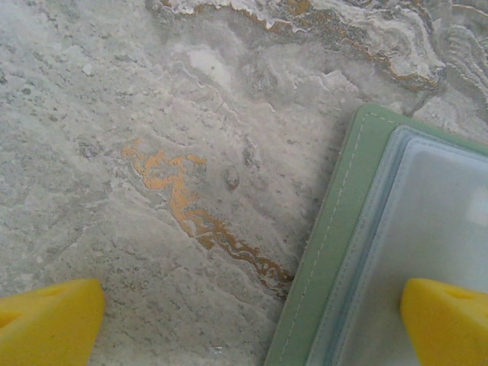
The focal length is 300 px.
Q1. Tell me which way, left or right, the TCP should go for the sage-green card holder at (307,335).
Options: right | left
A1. right

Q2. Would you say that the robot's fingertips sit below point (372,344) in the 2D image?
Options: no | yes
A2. no

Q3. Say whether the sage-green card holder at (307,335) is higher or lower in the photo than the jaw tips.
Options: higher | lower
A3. lower

